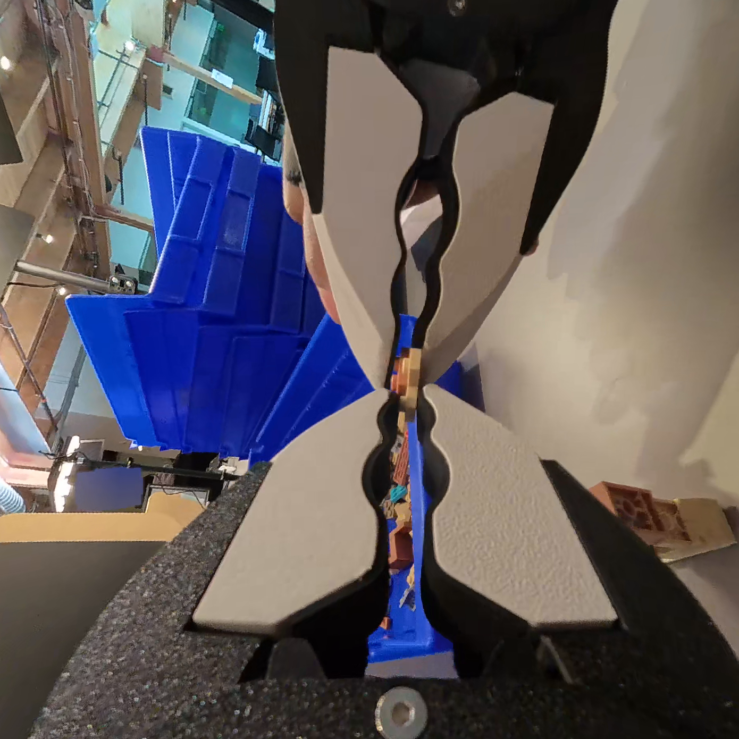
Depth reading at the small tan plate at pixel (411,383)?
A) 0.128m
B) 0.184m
A) 0.128m
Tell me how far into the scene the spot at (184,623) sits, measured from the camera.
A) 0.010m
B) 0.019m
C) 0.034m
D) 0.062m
D) 0.062m
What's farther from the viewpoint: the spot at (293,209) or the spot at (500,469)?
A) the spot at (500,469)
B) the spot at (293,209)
B) the spot at (293,209)
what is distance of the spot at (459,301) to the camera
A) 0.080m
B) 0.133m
B) 0.133m
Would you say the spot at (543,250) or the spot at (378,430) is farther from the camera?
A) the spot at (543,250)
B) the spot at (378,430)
A) the spot at (543,250)
